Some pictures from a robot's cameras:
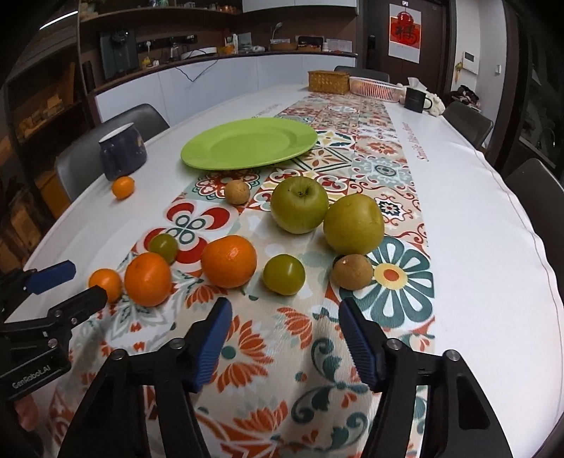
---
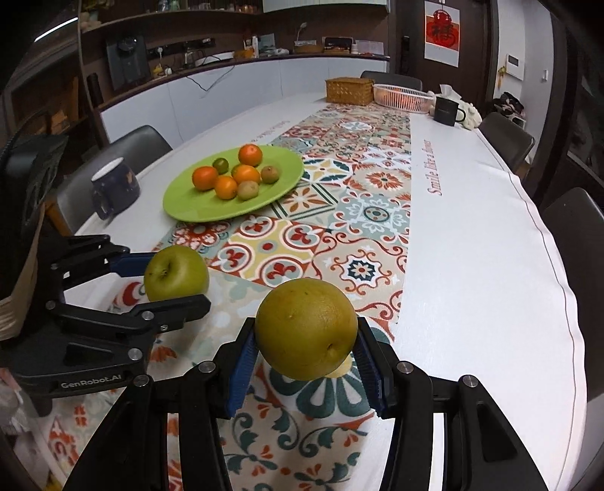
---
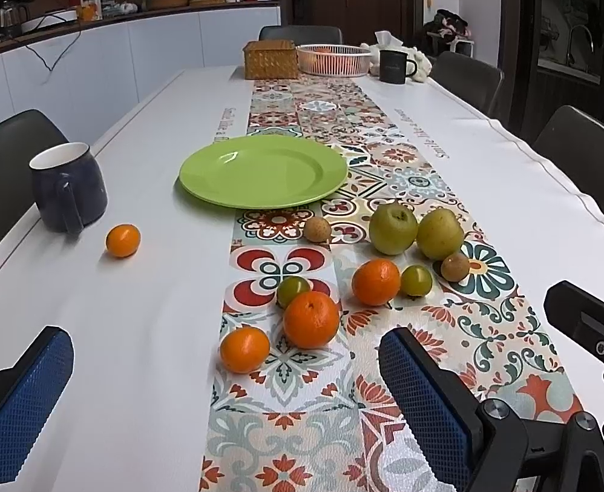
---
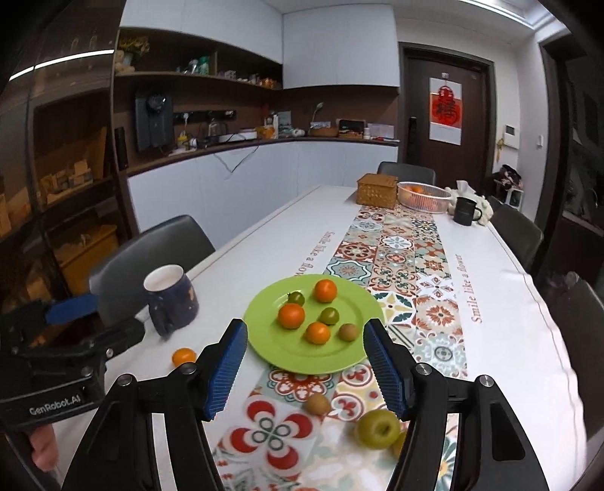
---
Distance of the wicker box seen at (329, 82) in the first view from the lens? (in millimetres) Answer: 700
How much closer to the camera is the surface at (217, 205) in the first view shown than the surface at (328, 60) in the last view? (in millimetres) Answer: 1177
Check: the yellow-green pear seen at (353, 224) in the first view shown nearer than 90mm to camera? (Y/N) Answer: N
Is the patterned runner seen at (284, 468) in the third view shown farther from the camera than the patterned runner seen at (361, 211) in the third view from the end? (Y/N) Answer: N
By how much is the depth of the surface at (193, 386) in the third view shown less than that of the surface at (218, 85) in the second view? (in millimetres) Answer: 787
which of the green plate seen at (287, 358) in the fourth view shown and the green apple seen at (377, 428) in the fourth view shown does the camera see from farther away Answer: green plate
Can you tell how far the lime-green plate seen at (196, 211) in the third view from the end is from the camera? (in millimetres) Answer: 275
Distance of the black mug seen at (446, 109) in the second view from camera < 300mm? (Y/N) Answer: N
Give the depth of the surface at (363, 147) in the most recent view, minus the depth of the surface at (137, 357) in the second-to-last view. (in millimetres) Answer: 1467
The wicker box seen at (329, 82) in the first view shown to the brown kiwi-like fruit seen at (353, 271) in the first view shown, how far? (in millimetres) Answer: 887
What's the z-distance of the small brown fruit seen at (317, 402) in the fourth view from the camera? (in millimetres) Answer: 229
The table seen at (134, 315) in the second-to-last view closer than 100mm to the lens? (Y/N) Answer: N
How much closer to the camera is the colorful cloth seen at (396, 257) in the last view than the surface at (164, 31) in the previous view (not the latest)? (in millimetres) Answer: 1211
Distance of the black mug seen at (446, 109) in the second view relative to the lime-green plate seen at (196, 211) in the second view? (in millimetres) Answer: 817
